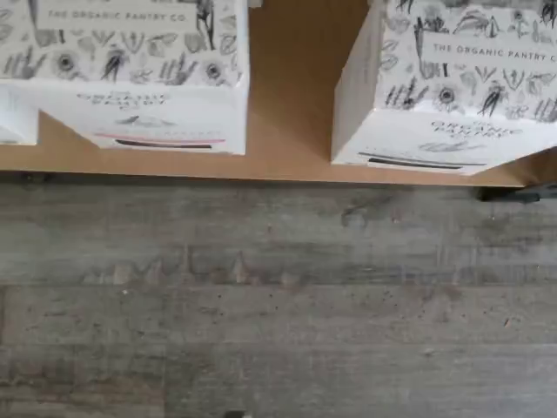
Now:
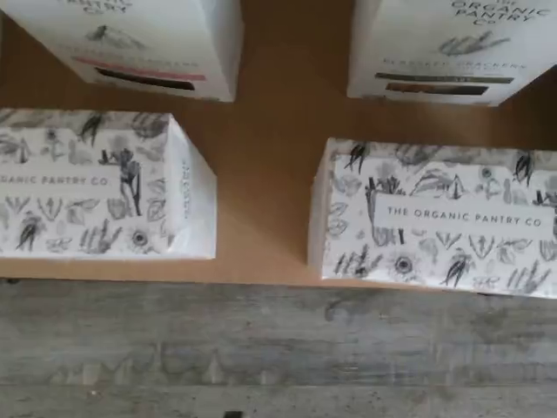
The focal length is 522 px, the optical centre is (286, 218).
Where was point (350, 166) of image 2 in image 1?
[400, 7]
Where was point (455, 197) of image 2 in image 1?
[491, 35]
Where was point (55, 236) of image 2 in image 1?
[137, 67]
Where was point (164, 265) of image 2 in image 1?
[198, 160]
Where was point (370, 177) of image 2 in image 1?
[418, 17]
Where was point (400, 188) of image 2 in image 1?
[445, 27]
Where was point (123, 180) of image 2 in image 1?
[198, 17]
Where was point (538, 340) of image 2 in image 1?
[537, 243]
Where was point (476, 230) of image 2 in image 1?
[509, 65]
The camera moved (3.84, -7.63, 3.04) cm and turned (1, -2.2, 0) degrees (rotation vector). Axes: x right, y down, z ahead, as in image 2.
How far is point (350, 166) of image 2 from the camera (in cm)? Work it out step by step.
Match in image 1: (400, 7)
Lens distortion: small
With the camera's turn undone = (400, 7) rotated by (-1, 2.2, 0) degrees = (420, 16)
Shift in y = 16 - 166 = -150 px
Pixels from centre = 16 - 218 = -202 px
Depth = (focal length * move down - pixels from centre * move ahead) / shift = (522 * (-7.63) - (-202) * 3.04) / (-150) = (-3982.86 - (-614.08)) / (-150) = -3368.78 / (-150) = 22.5 cm
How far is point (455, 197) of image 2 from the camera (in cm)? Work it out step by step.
Match in image 1: (491, 35)
Lens distortion: small
With the camera's turn undone = (491, 35) rotated by (-1, 2.2, 0) degrees = (513, 42)
Shift in y = 42 - 197 = -155 px
Pixels from centre = 42 - 218 = -176 px
Depth = (focal length * move down - pixels from centre * move ahead) / shift = (522 * (-7.63) - (-176) * 3.04) / (-155) = (-3982.86 - (-535.04)) / (-155) = -3447.82 / (-155) = 22.2 cm
